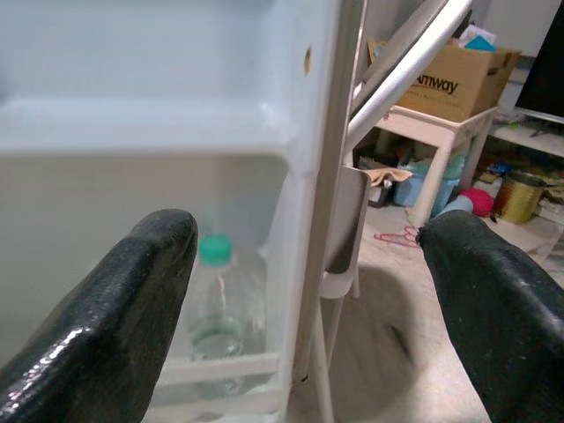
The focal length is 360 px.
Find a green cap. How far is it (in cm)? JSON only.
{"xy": [214, 248], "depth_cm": 31.9}
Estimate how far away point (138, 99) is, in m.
0.252
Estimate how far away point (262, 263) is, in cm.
33.2
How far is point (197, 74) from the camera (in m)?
0.254
